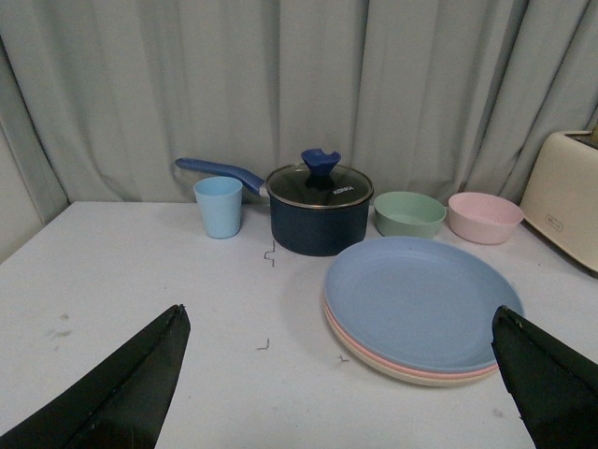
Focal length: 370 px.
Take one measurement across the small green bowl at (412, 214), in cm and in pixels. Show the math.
Physical size ≈ 11.2 cm
Opposite edges: (375, 212), (445, 216)
Size in the image = √((445 - 375)² + (216 - 212)²) = 70 px
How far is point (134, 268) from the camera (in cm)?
54.2
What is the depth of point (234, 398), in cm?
36.5
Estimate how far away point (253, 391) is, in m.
0.372
